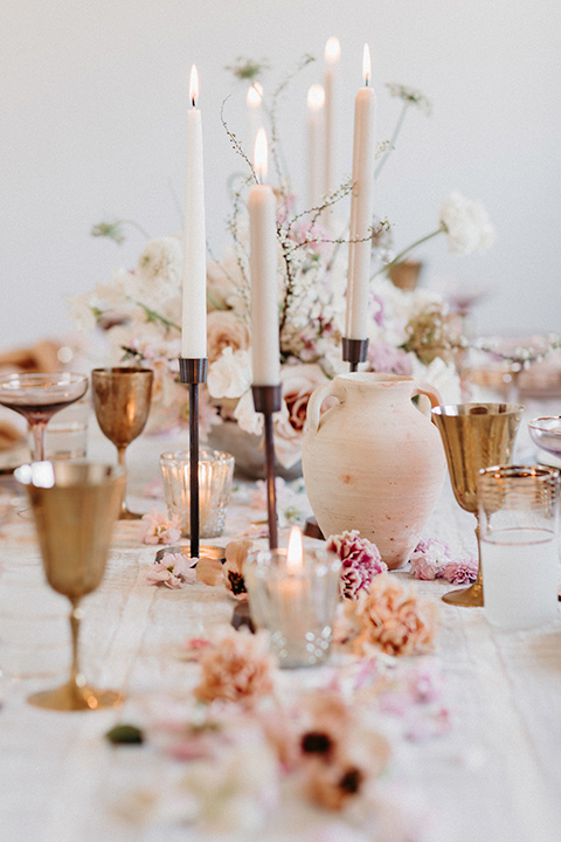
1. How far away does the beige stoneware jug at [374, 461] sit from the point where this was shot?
121.3 centimeters or so.
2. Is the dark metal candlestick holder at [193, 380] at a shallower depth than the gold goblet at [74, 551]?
no
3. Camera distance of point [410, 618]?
Around 105.1 centimeters.
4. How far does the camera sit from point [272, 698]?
Maybe 94.3 centimeters.
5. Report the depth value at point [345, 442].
Somewhere near 122.3 centimeters.
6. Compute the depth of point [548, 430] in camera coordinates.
Approximately 119.1 centimeters.
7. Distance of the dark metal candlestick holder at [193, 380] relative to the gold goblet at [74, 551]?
I get 33.4 centimeters.
